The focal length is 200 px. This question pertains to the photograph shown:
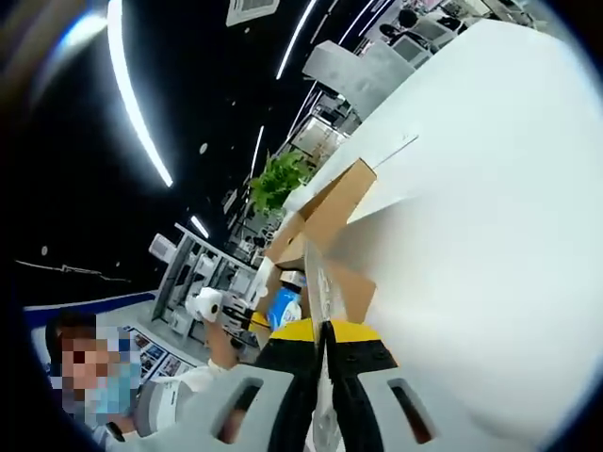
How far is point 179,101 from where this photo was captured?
1.618 m

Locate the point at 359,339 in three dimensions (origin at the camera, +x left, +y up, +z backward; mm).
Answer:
(-20, -52, -82)

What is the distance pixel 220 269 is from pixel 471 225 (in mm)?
2963

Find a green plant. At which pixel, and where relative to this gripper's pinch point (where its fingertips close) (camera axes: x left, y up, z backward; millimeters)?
(278,179), offset (196, 291, -770)

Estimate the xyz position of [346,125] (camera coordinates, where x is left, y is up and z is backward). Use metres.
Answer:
(-0.798, 2.928, -5.014)

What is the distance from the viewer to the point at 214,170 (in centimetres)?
381.6

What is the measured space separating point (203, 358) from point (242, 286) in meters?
1.184

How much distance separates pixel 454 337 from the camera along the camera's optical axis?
4.44 inches

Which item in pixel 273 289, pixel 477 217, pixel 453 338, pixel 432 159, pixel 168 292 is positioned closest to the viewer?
pixel 453 338

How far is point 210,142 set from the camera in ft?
9.889

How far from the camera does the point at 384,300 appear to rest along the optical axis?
217 millimetres

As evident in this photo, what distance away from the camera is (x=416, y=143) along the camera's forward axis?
0.332 meters

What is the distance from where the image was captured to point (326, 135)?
17.594ft

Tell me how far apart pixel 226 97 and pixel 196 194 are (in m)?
2.076

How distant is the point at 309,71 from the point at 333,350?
19.429 feet

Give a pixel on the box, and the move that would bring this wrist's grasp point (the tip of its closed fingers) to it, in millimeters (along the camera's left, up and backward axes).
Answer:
[324, 207], offset (3, 82, -109)

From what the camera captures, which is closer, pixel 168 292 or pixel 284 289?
pixel 284 289

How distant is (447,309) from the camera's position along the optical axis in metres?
0.136
